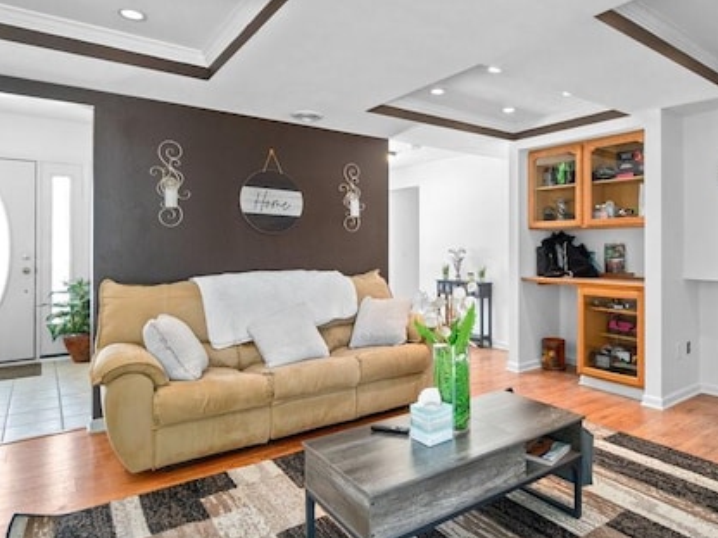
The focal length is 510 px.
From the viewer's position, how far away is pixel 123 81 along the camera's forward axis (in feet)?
11.5

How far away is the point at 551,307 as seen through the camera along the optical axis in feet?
17.3

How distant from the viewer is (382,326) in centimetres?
409

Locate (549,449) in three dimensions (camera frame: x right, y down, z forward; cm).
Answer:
(89, 83, 231)

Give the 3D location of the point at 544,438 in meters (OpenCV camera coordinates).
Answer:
(0.90, 0.82, 2.42)

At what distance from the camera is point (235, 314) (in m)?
3.81

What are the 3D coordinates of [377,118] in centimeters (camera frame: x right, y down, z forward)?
(17, -127, 422)

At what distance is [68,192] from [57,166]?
30 centimetres

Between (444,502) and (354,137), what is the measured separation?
3604mm

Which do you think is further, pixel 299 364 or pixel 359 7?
pixel 299 364

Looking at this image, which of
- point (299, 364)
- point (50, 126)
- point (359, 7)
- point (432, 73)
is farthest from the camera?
point (50, 126)

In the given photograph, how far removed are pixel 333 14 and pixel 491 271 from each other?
4302mm

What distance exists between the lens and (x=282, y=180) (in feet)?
14.6

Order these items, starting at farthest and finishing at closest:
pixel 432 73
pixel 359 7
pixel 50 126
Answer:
pixel 50 126 → pixel 432 73 → pixel 359 7

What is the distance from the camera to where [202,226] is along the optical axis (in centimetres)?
417

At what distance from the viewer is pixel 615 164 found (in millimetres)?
4358

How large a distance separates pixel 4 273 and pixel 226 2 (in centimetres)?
468

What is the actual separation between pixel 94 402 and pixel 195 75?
2356 millimetres

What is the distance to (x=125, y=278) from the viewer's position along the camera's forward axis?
12.9ft

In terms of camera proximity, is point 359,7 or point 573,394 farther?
point 573,394

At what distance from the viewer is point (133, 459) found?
9.95 feet

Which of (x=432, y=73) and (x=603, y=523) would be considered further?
(x=432, y=73)

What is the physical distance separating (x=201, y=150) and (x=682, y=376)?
14.1 feet
